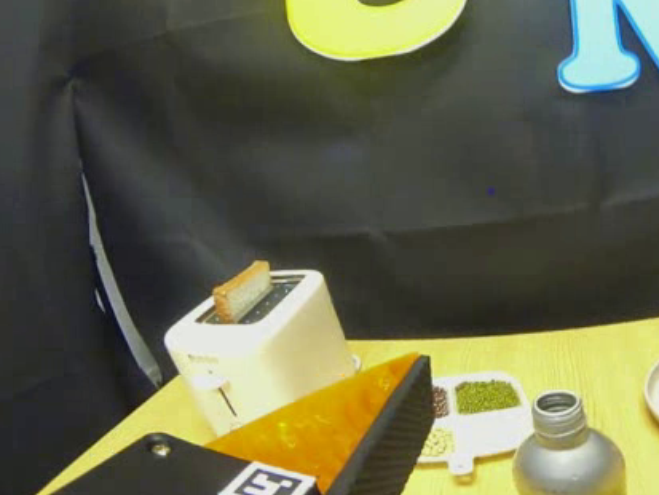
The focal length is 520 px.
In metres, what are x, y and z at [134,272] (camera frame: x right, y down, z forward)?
(-0.385, 0.069, 0.963)

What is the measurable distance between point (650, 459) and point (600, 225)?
38.8 cm

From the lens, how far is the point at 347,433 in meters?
0.115

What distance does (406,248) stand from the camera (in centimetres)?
74.5

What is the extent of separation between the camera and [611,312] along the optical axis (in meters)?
0.666

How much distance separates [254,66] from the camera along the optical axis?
752 mm

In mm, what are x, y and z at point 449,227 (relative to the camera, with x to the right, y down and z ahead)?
(165, -32, 712)

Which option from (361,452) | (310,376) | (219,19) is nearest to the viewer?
(361,452)

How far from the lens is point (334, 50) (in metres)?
0.701

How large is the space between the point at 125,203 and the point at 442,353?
62.6 centimetres

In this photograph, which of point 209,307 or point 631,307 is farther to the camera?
point 631,307

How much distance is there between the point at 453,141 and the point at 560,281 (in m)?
0.270

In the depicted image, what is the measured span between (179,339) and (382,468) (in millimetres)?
409

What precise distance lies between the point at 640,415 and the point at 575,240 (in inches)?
12.38

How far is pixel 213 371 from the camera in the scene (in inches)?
18.33

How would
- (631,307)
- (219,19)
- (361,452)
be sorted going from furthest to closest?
(219,19) → (631,307) → (361,452)

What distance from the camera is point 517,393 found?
525 millimetres

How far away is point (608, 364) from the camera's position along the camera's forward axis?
1.732ft

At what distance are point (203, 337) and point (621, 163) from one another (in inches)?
22.23

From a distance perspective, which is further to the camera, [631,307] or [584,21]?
[631,307]

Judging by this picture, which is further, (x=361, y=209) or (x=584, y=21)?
(x=361, y=209)

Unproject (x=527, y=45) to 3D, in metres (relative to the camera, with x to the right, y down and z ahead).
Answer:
(0.248, -0.306, 0.603)

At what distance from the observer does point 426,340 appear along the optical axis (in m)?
0.727
